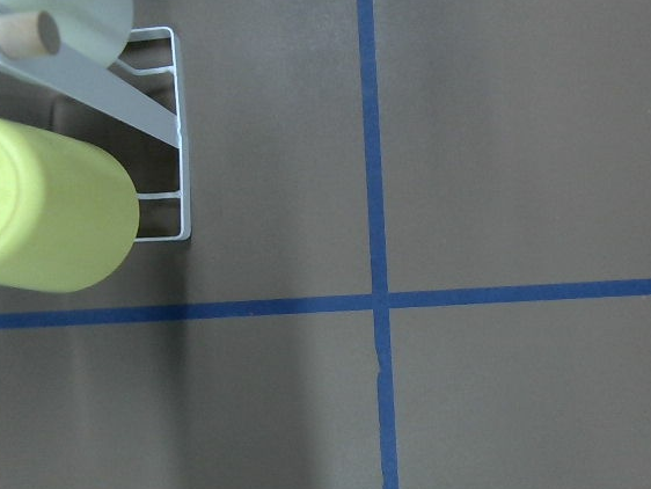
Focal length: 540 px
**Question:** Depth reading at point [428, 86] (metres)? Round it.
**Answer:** Point [428, 86] sits about 0.33 m away.

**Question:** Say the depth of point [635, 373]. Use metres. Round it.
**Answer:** That's 0.32 m.

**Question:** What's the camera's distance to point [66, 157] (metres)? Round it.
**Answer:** Close to 0.21 m.

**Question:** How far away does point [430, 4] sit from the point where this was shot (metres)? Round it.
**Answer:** Approximately 0.33 m.

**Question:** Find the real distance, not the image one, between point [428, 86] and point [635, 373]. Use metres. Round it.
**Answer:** The distance is about 0.22 m.

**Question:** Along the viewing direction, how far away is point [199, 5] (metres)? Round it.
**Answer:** Looks like 0.34 m.

